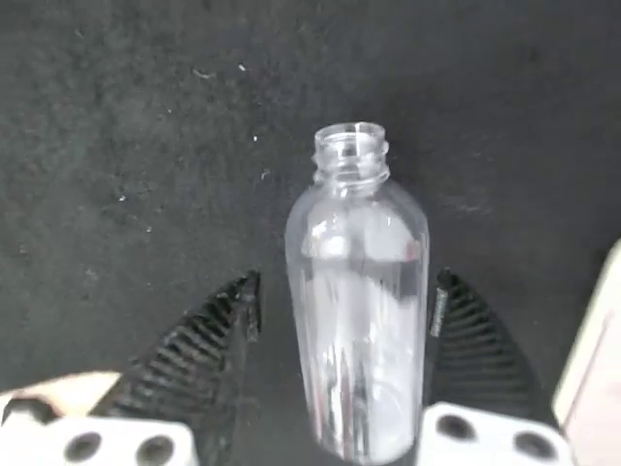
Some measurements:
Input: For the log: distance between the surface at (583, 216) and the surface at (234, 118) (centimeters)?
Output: ~11.8 centimeters.
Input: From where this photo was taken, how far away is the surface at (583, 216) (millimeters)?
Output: ~146 millimeters.
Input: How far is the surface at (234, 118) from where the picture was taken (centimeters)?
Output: ~13.7 centimeters.
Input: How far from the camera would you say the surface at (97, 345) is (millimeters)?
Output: ~185 millimeters.
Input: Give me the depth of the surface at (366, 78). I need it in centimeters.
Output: ~12.9 centimeters.
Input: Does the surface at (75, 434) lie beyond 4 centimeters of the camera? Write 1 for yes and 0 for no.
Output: 1
